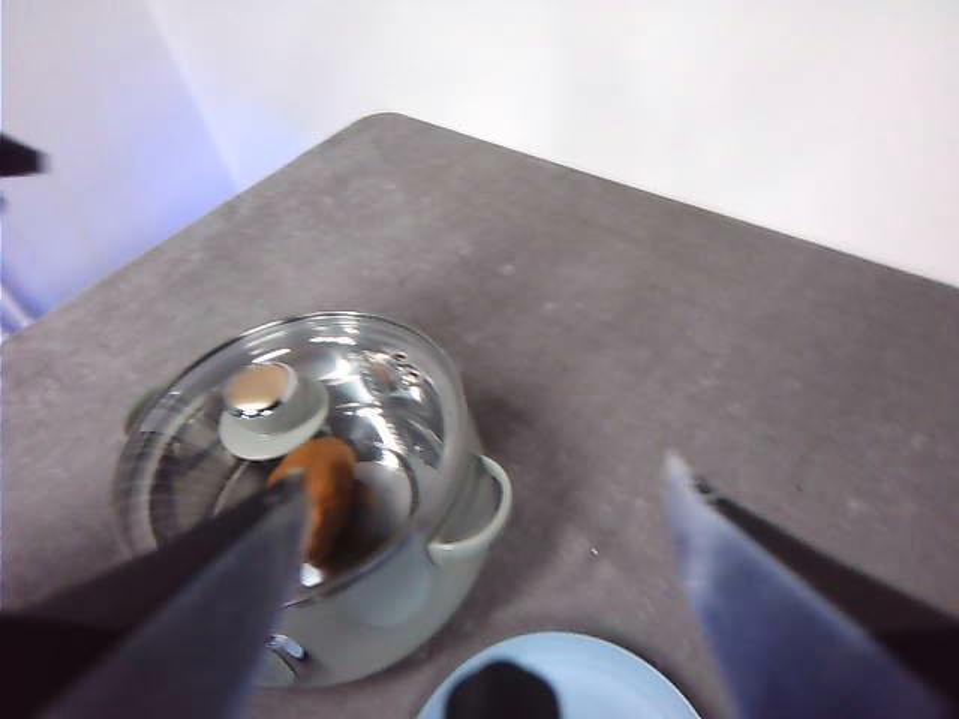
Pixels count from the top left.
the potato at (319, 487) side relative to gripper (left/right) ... left
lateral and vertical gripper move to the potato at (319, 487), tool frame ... left: 12.0 cm / down: 18.5 cm
